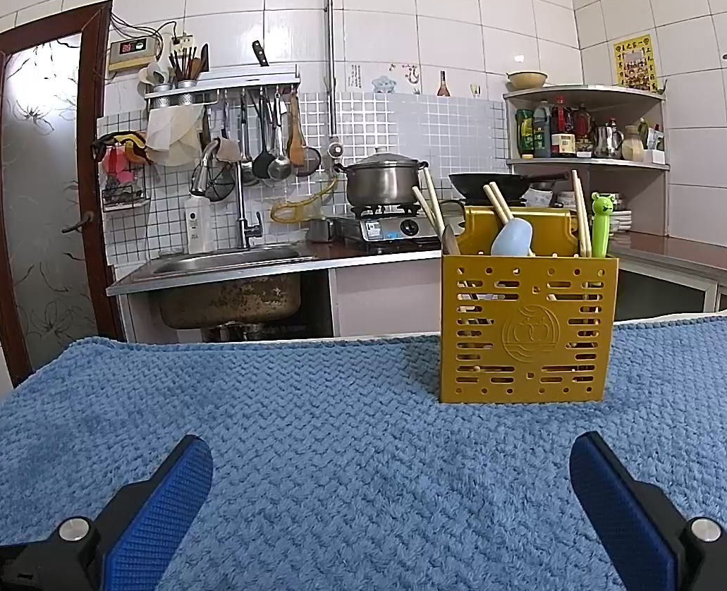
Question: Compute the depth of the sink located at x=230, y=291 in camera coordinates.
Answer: 118.0 centimetres

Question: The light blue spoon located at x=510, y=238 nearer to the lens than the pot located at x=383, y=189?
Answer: yes

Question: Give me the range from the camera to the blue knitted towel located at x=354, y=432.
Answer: 33.1 centimetres

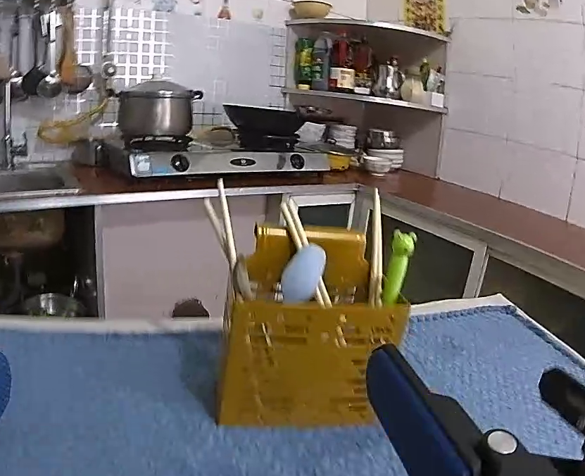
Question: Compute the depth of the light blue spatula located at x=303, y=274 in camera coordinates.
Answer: 38.1 centimetres

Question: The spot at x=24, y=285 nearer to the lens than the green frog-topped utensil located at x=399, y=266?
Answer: no

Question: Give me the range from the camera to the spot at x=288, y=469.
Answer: 32.5 centimetres

